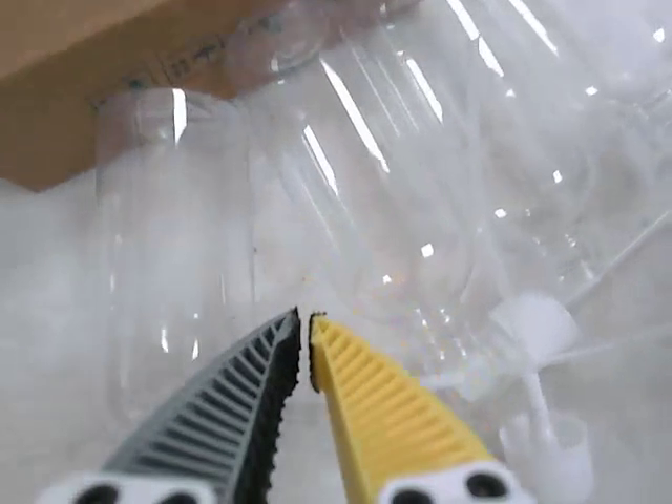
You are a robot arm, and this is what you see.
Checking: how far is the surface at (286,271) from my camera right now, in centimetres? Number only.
17.5

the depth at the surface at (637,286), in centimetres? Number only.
17.2

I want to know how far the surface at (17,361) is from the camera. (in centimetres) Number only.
16.3

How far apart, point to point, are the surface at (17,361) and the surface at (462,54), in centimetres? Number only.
20.5

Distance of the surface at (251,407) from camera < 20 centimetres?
yes

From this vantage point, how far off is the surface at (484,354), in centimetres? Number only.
16.6

